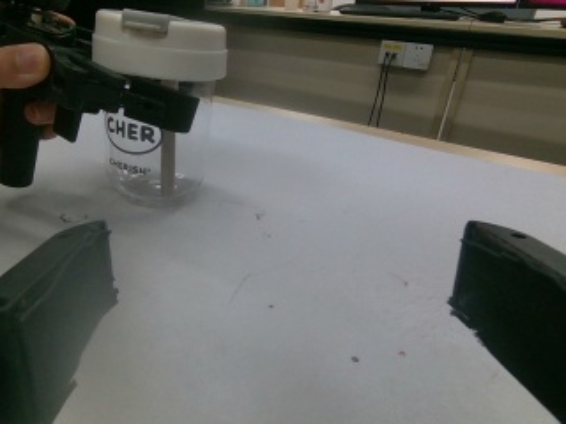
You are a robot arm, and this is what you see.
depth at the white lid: 20.5 cm
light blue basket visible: no
